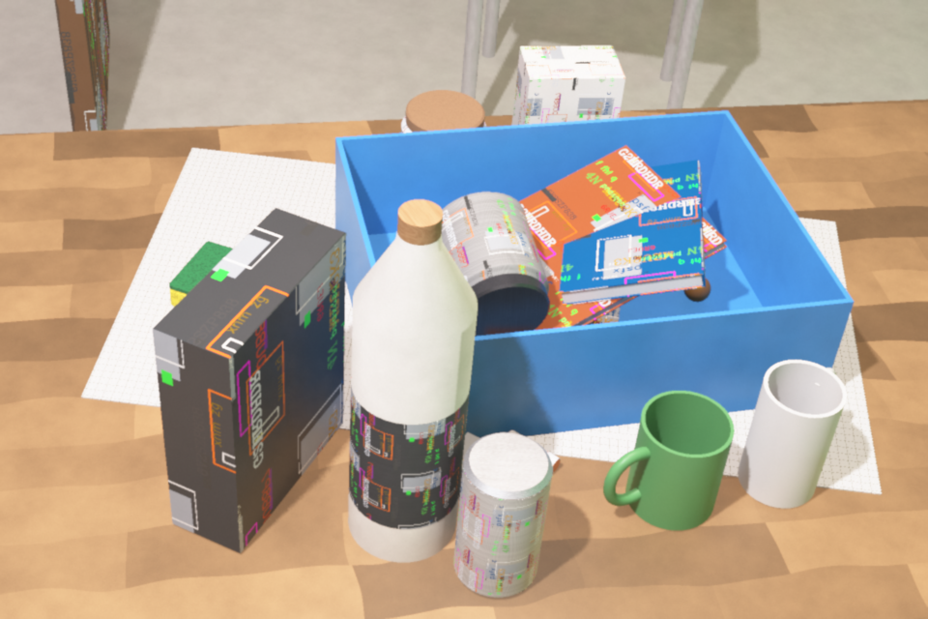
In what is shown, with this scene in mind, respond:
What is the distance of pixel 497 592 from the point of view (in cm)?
106.6

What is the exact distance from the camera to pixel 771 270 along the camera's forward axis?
1.33 metres

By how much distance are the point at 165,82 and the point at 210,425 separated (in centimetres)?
191.0

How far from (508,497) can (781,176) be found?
27.14 inches

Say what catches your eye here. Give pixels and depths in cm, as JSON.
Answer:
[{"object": "jar", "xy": [497, 261], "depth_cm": 116.9}]

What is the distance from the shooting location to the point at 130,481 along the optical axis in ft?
3.74

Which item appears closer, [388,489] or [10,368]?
[388,489]

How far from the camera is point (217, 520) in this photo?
1075 mm

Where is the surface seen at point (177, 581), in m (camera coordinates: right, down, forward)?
(-0.220, 0.209, 1.067)

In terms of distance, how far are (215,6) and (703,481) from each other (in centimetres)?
221.8

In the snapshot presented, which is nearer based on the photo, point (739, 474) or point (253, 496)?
point (253, 496)

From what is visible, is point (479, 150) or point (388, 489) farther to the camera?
point (479, 150)

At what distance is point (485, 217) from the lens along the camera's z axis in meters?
1.20

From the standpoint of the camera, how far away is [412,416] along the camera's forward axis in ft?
3.25

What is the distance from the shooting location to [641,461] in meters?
1.12

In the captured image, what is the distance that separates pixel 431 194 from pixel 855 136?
541 mm

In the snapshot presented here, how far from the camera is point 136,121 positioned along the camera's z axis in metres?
2.68

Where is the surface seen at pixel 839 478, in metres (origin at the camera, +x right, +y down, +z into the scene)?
(0.323, 0.145, 1.195)
